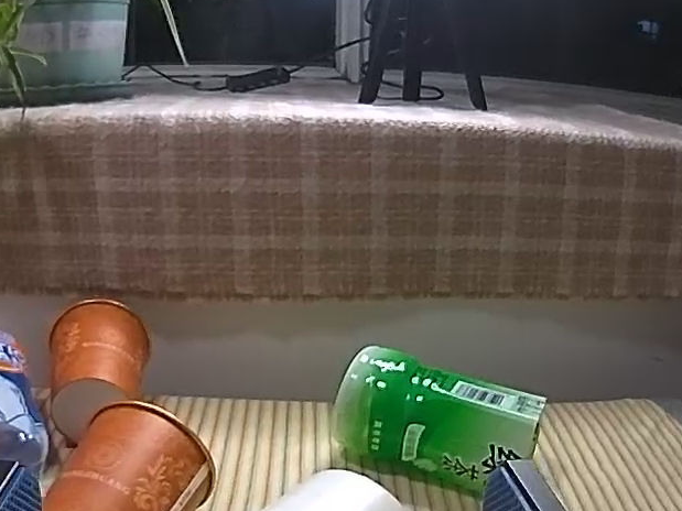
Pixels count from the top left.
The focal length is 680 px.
if the fingers only open to 8.2 cm, is the green bottle narrow enough for them? Reply YES or NO. YES
Which horizontal direction in the frame leads the orange cup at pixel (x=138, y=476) to the green bottle? right
